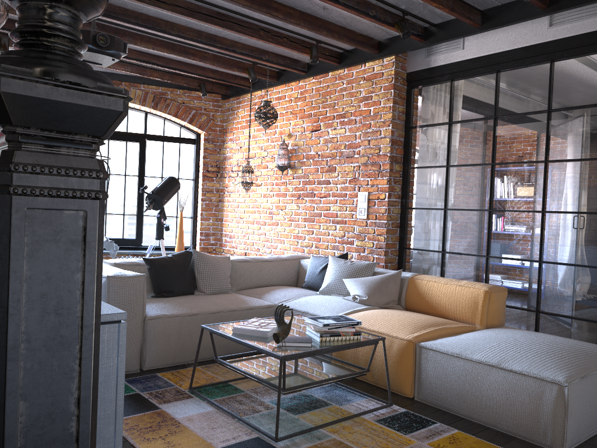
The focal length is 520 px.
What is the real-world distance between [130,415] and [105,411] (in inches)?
65.3

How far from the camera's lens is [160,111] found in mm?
6629

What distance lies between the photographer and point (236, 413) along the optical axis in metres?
2.76

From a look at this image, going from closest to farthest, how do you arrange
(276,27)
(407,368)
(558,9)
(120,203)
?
1. (407,368)
2. (558,9)
3. (276,27)
4. (120,203)

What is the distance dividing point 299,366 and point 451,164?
2.38 metres

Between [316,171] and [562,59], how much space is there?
2529mm

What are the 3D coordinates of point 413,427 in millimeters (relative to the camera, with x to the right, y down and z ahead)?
(598, 1037, 2684)

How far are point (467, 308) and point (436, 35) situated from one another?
2.27m

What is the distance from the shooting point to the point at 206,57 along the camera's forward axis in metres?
5.37

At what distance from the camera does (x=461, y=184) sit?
14.4ft

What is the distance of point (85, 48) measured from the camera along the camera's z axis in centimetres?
84

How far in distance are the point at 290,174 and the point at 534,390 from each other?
3779 millimetres

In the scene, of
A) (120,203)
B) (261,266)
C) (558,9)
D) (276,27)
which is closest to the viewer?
(558,9)

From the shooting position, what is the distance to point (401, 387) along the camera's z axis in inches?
124

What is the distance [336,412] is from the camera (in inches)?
112

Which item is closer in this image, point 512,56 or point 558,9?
point 558,9

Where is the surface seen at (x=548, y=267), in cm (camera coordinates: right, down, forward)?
(185, 30, 382)

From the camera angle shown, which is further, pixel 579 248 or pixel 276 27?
pixel 276 27

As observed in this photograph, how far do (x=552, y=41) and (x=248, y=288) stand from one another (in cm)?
317

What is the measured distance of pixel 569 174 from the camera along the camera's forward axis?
12.2ft

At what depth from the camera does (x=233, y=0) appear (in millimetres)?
3758

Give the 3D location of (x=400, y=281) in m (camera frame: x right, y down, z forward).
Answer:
(0.83, 0.44, 4.17)
